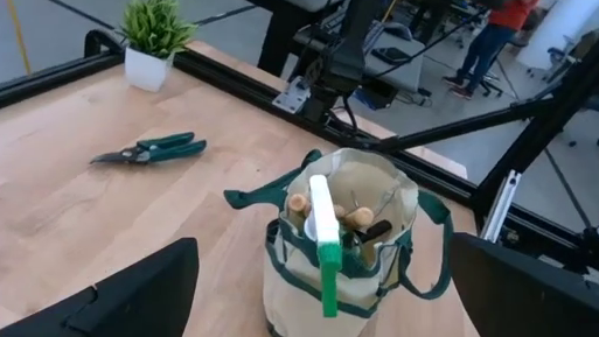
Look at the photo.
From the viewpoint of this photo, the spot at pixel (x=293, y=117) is 753 mm away.
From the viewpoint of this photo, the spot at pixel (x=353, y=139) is 751 mm away.
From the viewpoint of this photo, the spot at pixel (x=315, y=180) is 304 mm away.
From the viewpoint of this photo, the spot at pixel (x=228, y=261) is 438 mm away.
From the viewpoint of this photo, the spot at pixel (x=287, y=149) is 678 mm away.
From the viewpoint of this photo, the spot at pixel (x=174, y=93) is 696 mm away.
